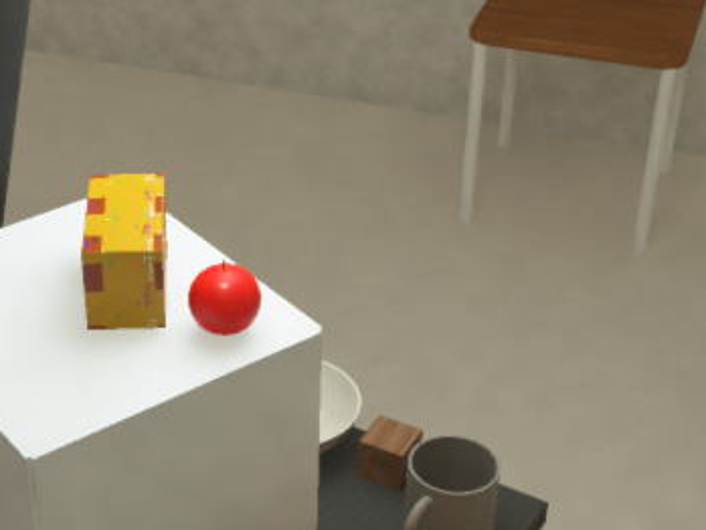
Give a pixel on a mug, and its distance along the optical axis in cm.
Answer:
(450,512), 131.9 cm

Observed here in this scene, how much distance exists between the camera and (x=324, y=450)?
1.427 meters

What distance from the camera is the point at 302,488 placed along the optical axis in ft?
4.126

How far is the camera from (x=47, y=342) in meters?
1.151

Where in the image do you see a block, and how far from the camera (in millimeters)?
(387, 452), 1403 millimeters

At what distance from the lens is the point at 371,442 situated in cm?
141.2

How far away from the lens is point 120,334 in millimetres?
1165

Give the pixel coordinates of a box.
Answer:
[126, 251]

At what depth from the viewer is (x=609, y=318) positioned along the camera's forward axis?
293.1cm
